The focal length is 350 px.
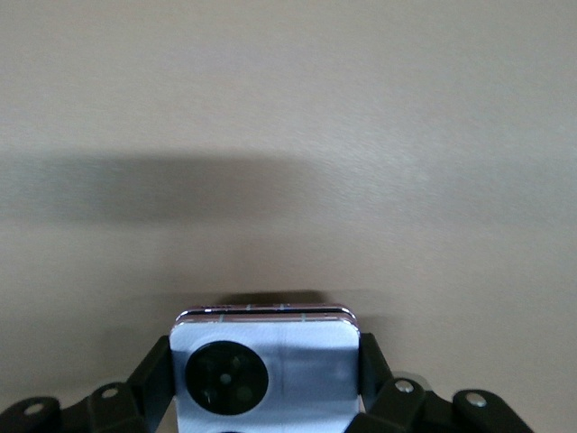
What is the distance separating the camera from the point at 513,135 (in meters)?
0.160

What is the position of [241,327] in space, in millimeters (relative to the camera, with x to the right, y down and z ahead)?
(-19, 41, 132)

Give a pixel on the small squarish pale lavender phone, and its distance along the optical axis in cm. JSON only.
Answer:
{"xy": [265, 361], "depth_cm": 13.3}

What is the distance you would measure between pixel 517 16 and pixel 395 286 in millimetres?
133

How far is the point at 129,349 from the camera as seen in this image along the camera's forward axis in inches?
6.33

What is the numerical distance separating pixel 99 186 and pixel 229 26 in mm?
89

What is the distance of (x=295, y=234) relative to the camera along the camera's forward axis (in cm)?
15.9

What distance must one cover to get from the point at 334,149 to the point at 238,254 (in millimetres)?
64

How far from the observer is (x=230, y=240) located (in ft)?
0.518

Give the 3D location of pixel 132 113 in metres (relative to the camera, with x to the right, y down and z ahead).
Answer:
(-0.068, -0.045, 0.149)

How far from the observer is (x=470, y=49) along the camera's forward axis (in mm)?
154

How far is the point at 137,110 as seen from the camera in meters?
0.149

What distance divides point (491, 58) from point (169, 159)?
0.495 feet

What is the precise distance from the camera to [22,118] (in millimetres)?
146

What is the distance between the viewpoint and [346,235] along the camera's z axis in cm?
16.1
